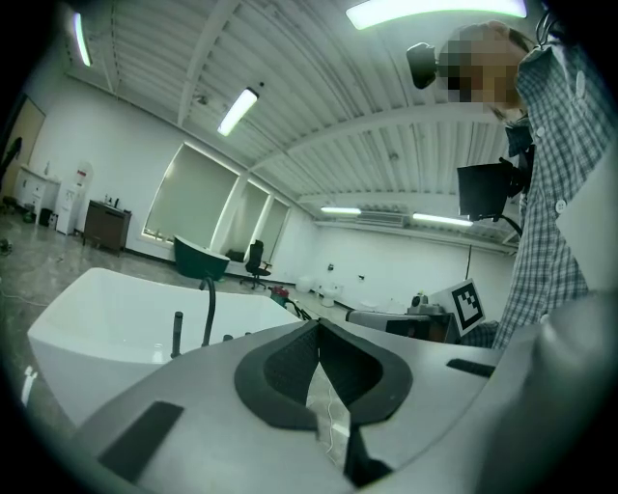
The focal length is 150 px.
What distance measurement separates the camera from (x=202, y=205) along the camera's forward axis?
119.29 inches

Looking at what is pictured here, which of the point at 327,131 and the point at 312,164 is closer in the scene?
the point at 327,131

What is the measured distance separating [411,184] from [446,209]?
3.325 feet

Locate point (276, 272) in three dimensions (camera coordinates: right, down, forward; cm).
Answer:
(-122.8, 96.3, 487.7)

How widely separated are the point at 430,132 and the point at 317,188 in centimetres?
299.9

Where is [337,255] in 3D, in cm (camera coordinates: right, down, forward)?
(88.8, 37.8, 512.4)

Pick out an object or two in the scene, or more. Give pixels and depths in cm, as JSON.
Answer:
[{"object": "office chair", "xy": [253, 260], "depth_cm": 375.8}, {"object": "dark green tub", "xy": [201, 260], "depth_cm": 252.1}]

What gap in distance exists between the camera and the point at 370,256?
173.57 inches

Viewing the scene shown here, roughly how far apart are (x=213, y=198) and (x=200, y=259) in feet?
5.414

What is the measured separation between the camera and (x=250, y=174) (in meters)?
3.730

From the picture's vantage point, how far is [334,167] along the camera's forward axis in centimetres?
279.5

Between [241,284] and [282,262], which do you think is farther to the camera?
[282,262]

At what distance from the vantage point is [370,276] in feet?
13.985

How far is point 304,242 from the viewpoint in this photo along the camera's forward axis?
221.08 inches

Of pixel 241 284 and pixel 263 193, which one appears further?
pixel 263 193

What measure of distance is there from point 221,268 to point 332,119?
350.7 cm

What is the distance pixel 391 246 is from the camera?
4.060 meters

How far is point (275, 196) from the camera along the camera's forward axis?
4.470 m
